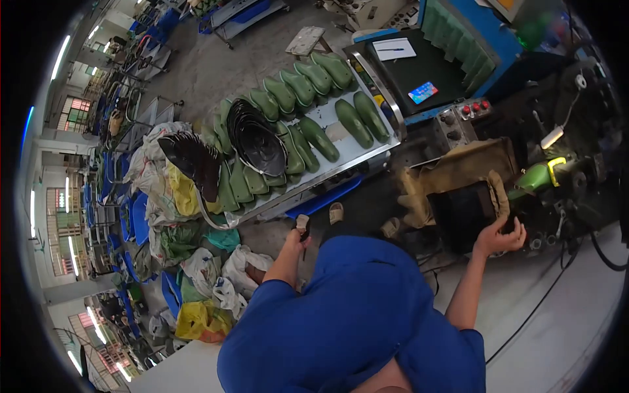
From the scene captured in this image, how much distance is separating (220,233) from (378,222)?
140.4cm

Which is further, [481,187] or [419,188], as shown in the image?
[419,188]

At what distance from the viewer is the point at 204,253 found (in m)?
1.704

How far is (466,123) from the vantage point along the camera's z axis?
67.4 cm

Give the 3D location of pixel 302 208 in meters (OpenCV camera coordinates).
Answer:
(-0.168, 0.066, 1.304)

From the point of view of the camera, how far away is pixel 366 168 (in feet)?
3.511

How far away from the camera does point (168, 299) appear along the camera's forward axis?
1871 mm

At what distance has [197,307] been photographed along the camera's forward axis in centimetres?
129.6

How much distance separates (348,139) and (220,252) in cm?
159.3

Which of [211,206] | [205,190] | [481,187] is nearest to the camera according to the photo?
[481,187]

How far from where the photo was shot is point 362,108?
0.751 meters

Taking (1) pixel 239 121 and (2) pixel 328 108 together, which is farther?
(2) pixel 328 108

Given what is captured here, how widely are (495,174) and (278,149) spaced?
722 millimetres

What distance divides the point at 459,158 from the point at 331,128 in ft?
1.825

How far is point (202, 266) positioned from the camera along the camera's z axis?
1563 millimetres

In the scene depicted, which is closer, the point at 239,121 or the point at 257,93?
the point at 239,121

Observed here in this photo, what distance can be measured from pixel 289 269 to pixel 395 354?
456mm

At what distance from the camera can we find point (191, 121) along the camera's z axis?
1.980 meters

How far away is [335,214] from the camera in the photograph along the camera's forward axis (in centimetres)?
154.2

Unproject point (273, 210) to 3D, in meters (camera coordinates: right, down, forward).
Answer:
(-0.336, 0.072, 1.198)

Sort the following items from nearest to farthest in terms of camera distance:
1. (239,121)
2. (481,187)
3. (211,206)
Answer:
(481,187)
(239,121)
(211,206)

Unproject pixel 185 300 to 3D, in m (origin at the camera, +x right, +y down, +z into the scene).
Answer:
(-1.562, 1.109, 1.578)

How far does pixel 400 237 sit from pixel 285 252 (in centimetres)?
107.1
